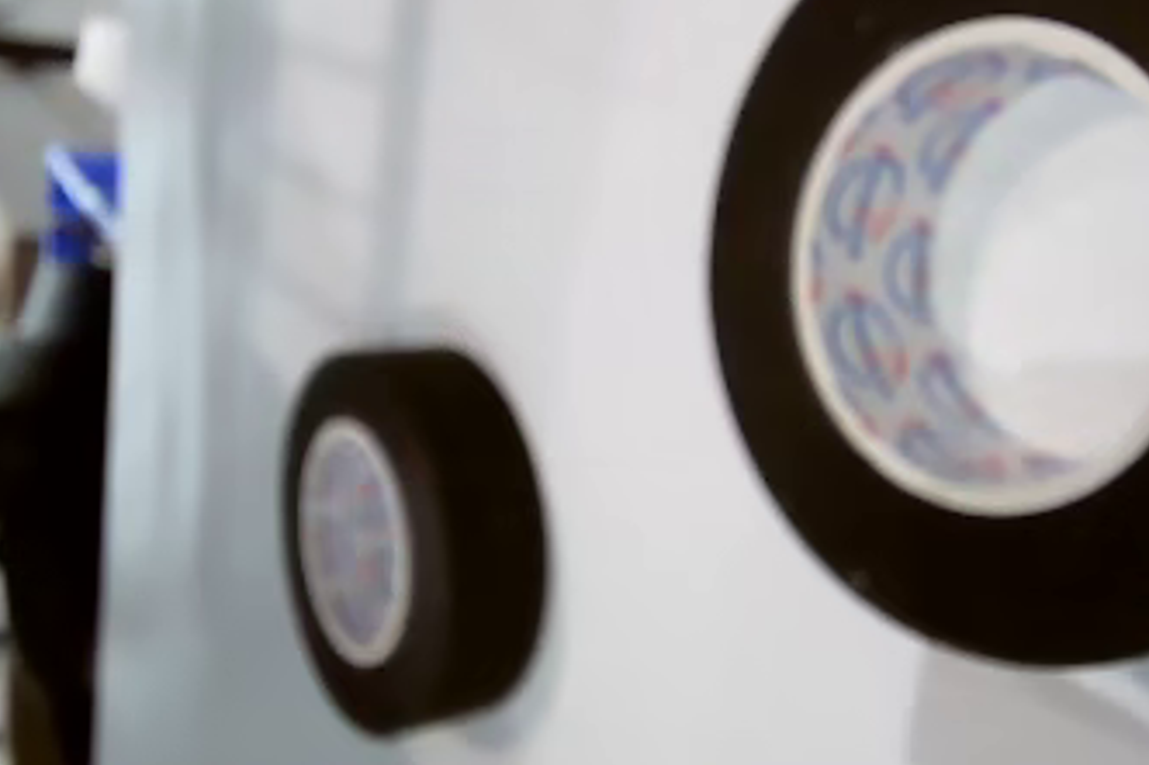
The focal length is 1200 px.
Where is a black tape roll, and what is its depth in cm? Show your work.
Position in the image: (406, 472)
Endpoints: (397, 349), (431, 722)
Size in the image = √((431 − 397)² + (722 − 349)²) = 375 px
Real size ≈ 6.0 cm
Distance = focal length × real size / size in the image = 1200 × 6.0 / 375 = 19.2 cm
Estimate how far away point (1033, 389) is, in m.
0.107
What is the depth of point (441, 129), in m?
0.202
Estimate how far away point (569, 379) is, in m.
0.178
